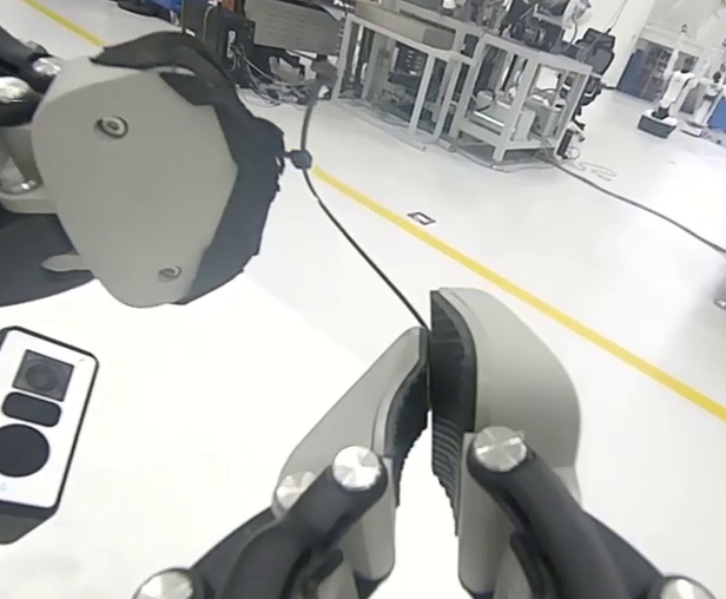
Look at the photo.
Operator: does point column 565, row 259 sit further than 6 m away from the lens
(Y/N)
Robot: N.
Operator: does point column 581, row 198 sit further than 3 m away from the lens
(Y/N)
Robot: Y.
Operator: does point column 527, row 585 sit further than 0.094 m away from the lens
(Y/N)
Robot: N.
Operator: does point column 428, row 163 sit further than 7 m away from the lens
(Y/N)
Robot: N.
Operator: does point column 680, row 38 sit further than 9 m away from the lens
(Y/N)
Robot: N.
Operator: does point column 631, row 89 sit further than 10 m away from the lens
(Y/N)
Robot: N.
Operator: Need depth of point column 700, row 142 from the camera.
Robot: 5.96 m.
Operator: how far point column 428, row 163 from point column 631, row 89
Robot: 4.31 m.
